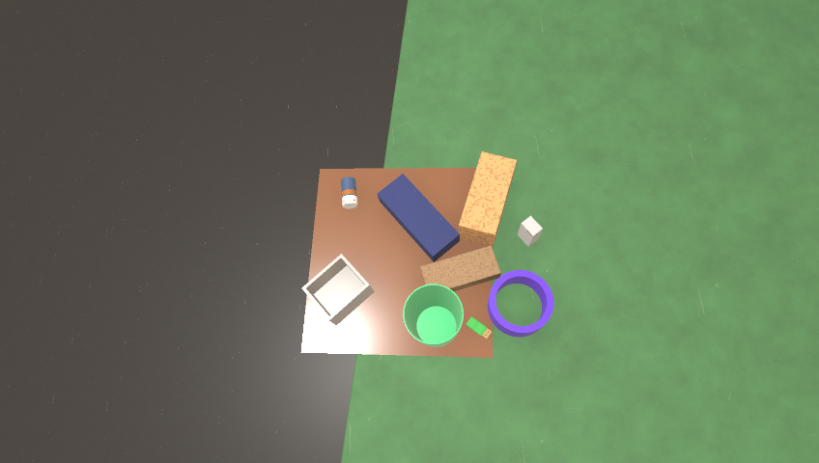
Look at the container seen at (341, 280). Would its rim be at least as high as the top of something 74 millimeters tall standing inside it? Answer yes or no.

no

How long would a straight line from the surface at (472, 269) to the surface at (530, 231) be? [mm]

around 107 millimeters

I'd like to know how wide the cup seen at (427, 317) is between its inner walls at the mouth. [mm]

around 81 millimeters

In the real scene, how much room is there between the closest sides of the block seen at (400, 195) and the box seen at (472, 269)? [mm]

around 8 millimeters

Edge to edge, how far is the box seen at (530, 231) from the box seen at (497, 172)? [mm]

around 33 millimeters

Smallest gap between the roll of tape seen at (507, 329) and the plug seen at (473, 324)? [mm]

around 11 millimeters

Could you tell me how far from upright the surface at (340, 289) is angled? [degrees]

around 90 deg

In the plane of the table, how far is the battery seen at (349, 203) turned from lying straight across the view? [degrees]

around 83 deg

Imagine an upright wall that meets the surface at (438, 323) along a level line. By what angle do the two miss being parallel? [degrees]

around 90 deg

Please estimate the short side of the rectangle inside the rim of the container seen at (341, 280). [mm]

around 60 millimeters

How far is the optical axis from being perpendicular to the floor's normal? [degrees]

around 70 deg

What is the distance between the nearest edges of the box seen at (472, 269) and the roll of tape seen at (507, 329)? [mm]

around 6 millimeters

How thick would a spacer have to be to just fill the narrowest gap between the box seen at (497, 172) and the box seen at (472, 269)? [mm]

around 6 millimeters

